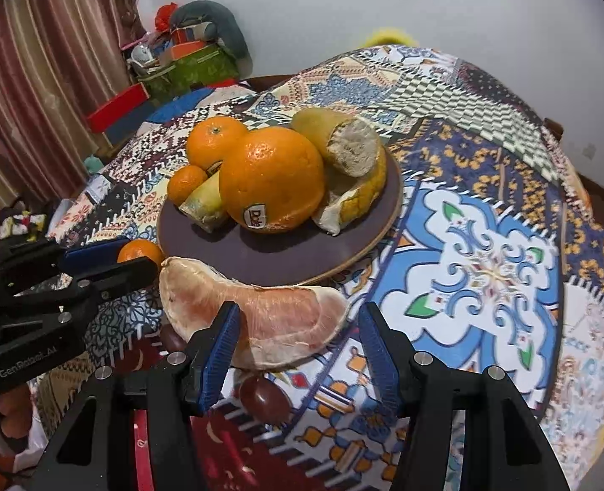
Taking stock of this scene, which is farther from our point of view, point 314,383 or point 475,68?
point 475,68

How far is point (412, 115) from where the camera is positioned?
0.255 m

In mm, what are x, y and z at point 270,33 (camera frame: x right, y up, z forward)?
(-173, 1220, 1122)

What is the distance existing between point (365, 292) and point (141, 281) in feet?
0.408

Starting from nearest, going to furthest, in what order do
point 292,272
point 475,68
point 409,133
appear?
point 292,272 < point 409,133 < point 475,68

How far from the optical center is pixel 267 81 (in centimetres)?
80.4

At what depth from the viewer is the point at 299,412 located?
0.105 metres

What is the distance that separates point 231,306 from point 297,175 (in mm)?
74

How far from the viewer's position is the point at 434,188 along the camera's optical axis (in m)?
0.170

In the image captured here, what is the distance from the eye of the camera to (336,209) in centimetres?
15.1

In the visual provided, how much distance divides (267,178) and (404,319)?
101 millimetres

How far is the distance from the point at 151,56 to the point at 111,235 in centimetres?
174.6

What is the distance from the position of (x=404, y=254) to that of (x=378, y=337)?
71 millimetres

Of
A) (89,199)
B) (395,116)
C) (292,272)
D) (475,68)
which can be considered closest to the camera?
(292,272)

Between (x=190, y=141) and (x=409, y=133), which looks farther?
(x=409, y=133)

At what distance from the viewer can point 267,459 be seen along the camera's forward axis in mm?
89

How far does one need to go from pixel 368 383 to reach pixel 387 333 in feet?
0.116

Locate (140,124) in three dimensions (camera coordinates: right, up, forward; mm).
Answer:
(-677, 512, 857)

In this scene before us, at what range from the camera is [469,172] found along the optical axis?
0.176m

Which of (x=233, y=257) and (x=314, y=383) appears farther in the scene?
(x=233, y=257)

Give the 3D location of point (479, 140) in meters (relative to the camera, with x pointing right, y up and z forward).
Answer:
(0.186, 0.109, 0.210)

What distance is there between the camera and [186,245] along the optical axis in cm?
17.6

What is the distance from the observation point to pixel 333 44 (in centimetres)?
106.5
